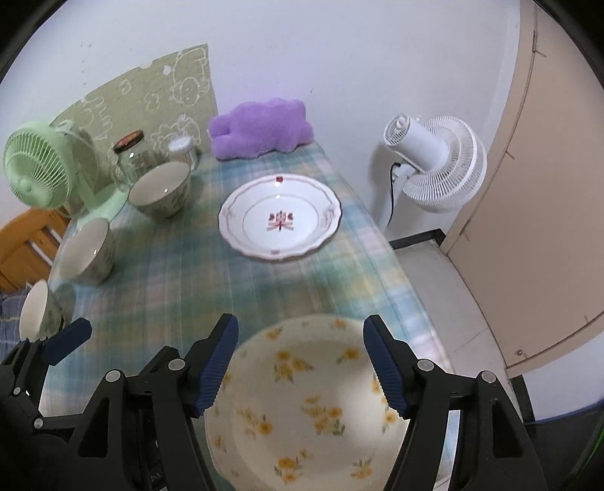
Input: Does point x=235, y=432 lie farther from the camera than point x=361, y=317? (Y/N)
Output: N
Input: quick q: point x=172, y=312 farther from cam than point x=266, y=156? (Y/N)
Output: N
Input: How far from the camera would you say point x=182, y=152 is?
Output: 41.2 centimeters
Input: Checking: how far is point x=182, y=152 from point x=187, y=75?
Output: 18.4 centimeters
